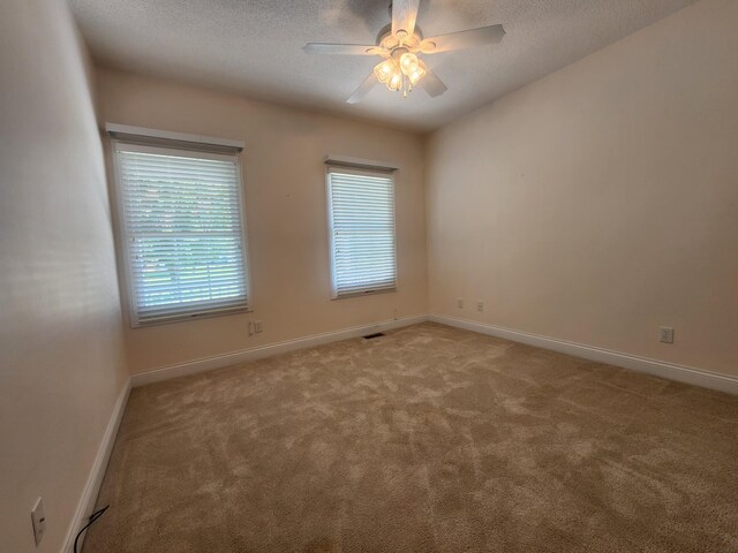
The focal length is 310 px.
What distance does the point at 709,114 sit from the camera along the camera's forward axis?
6.93ft

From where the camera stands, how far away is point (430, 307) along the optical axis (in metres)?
4.54

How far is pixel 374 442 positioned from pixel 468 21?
2.88 metres

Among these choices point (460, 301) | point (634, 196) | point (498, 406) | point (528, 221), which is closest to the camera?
point (498, 406)

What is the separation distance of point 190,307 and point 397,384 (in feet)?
6.55

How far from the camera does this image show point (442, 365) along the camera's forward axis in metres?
2.84

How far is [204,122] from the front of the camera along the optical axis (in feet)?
9.47

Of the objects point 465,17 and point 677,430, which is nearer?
point 677,430

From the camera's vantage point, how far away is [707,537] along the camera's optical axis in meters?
1.13

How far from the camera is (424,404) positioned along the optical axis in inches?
84.9

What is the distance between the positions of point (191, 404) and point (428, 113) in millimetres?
3760

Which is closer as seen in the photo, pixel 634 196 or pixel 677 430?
pixel 677 430

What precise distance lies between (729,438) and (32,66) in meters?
3.77

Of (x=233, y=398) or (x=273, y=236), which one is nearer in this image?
(x=233, y=398)

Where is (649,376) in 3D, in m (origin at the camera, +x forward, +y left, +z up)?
(2.44, -2.22, -0.79)

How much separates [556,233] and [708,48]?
152cm

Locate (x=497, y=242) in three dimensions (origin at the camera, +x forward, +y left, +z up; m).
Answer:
(3.54, -1.47, 0.39)

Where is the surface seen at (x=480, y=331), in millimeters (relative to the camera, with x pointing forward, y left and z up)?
(3803, -1367, -673)

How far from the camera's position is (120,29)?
2.12 metres

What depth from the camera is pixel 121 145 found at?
253 cm

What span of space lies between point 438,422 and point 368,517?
80 cm

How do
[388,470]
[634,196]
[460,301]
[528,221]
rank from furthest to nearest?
[460,301] > [528,221] > [634,196] > [388,470]

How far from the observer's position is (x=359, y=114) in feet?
11.7
